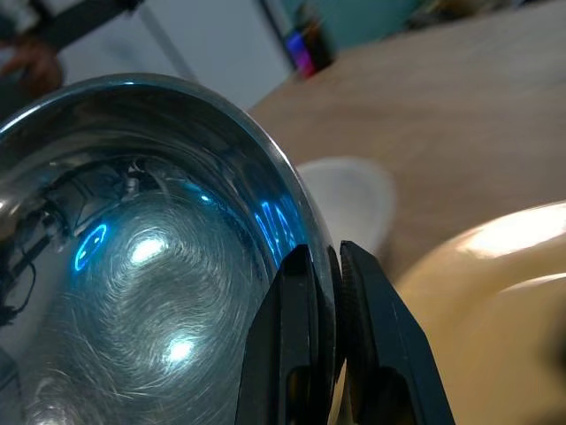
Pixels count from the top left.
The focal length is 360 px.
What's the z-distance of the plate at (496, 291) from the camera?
It's roughly 7.5 inches from the lens.
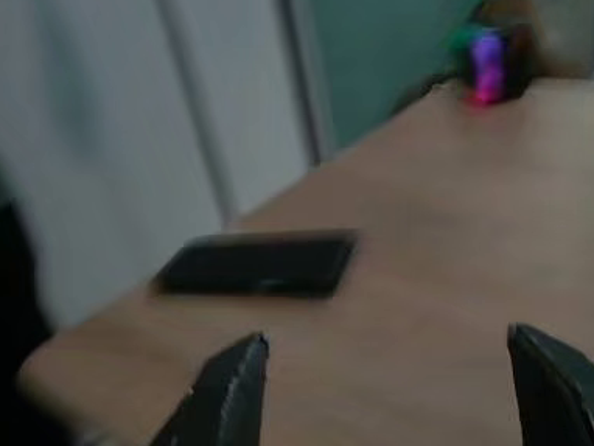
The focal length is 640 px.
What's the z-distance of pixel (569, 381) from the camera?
It's roughly 3.2 inches from the lens.
